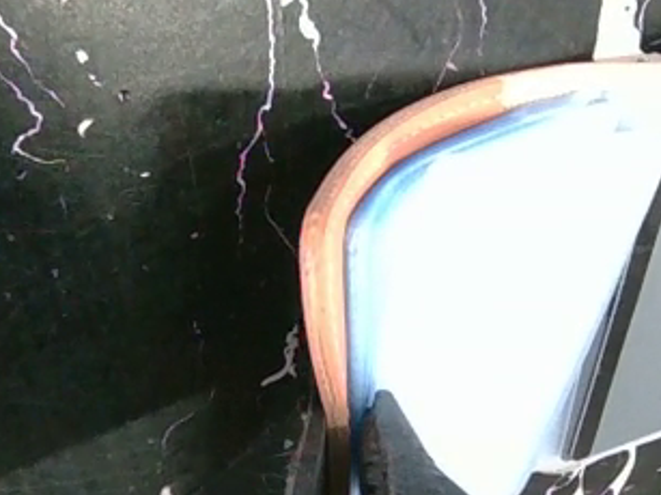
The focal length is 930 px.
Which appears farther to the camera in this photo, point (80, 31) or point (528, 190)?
point (528, 190)

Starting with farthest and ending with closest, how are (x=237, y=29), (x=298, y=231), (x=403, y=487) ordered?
1. (x=298, y=231)
2. (x=237, y=29)
3. (x=403, y=487)

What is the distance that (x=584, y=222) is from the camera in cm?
16.1

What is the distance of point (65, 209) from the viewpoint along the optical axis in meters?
0.12

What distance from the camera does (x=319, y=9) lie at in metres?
0.13

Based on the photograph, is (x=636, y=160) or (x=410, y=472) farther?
(x=636, y=160)

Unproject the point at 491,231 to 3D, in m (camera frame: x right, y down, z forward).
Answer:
(0.026, -0.002, 0.149)

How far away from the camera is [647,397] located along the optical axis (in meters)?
0.21

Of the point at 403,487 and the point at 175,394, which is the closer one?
the point at 403,487

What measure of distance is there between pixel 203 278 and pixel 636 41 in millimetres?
88

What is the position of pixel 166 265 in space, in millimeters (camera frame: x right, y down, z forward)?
(-24, 3, 137)

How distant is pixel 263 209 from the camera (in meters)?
0.14

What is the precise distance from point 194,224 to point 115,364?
0.083ft

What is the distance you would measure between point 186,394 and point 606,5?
0.313 ft

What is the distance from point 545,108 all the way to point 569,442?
92 millimetres

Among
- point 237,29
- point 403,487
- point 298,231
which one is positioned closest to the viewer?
point 403,487

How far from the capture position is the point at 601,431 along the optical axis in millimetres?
208

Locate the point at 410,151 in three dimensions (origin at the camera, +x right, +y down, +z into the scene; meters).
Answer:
(0.011, -0.013, 0.133)

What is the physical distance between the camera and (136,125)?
0.12m

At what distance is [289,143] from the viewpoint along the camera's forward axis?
0.14 meters

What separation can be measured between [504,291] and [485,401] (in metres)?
0.03

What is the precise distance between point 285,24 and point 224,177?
0.076ft

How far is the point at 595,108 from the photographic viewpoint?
146 mm
